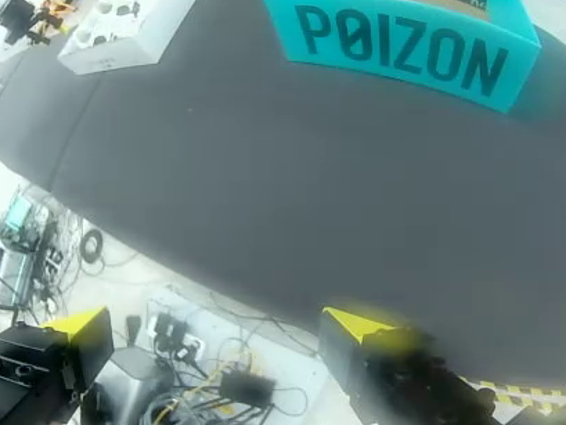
As seen in the photo, which lies farther from the camera: the point at (111, 276) or the point at (457, 133)?
A. the point at (457, 133)
B. the point at (111, 276)
B

I wonder if the point at (187, 139) is further away from the camera than the point at (46, 247).
A. Yes
B. No
B

Say which is nearer to the lens: the point at (157, 94) or the point at (465, 202).
A. the point at (465, 202)
B. the point at (157, 94)
A

How far does the point at (157, 94) sit from the point at (111, 276)?
A. 118.7 centimeters
B. 183.4 centimeters
C. 283.5 centimeters
A

